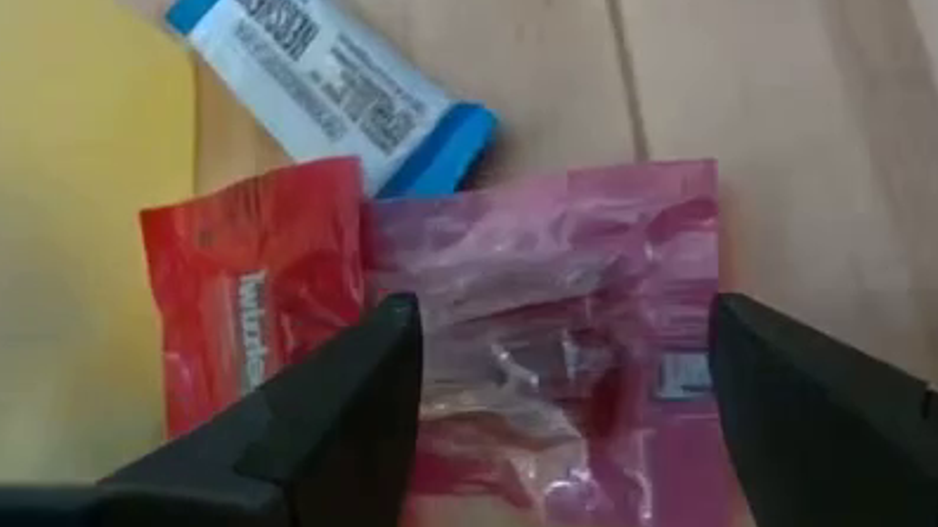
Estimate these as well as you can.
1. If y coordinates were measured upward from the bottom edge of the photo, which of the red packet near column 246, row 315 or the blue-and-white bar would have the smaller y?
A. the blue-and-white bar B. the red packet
B
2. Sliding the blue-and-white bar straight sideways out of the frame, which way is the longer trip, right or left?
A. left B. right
B
